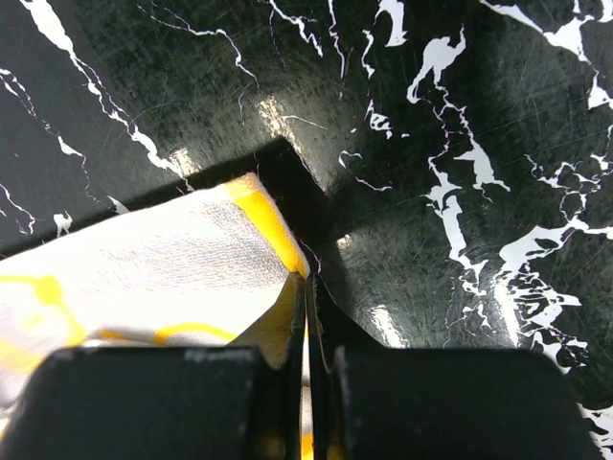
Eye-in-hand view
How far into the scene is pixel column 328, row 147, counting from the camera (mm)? 137 mm
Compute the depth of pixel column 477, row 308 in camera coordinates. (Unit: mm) 162 mm
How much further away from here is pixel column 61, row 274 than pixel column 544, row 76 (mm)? 104 mm
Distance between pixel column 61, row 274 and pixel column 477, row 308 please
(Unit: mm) 222 mm
